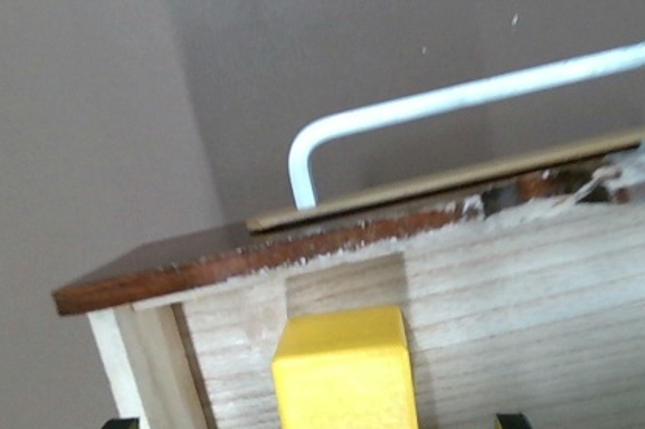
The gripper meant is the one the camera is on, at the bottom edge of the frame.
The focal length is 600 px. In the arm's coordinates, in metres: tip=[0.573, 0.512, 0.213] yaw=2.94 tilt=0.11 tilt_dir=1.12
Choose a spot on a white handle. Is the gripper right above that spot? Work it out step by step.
White handle: pixel (507, 84)
Where the gripper would land: (331, 337)
Error right in the image ~ 0.064 m
Error up in the image ~ 0.089 m
Image right, in the arm's axes = (cos(yaw), sin(yaw)) = (cos(2.94), sin(2.94)) = (-0.980, 0.200)
Image up, in the arm's axes = (-sin(yaw), cos(yaw)) = (-0.200, -0.980)
Move = error right * image right + error up * image up = 0.064 * (-0.980, 0.200) + 0.089 * (-0.200, -0.980) = (-0.081, -0.074) m
Target = tip + move = (0.573, 0.512) + (-0.081, -0.074) = (0.492, 0.438) m
Length of the move = sqrt((-0.081)**2 + (-0.074)**2) = 0.110 m
Lined up (within 0.02 m)? 0.110 >= 0.02, so no
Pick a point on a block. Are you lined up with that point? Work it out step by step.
Block: pixel (346, 394)
Where the gripper would land: (331, 337)
Error right in the image ~ 0.005 m
Error up in the image ~ -0.018 m
Image right, in the arm's axes = (cos(yaw), sin(yaw)) = (cos(2.94), sin(2.94)) = (-0.980, 0.200)
Image up, in the arm's axes = (-sin(yaw), cos(yaw)) = (-0.200, -0.980)
Move = error right * image right + error up * image up = 0.005 * (-0.980, 0.200) + (-0.018) * (-0.200, -0.980) = (-0.001, 0.019) m
Target = tip + move = (0.573, 0.512) + (-0.001, 0.019) = (0.572, 0.531) m
Length of the move = sqrt((-0.001)**2 + 0.019**2) = 0.019 m
Lined up (within 0.02 m)? 0.019 < 0.02, so yes
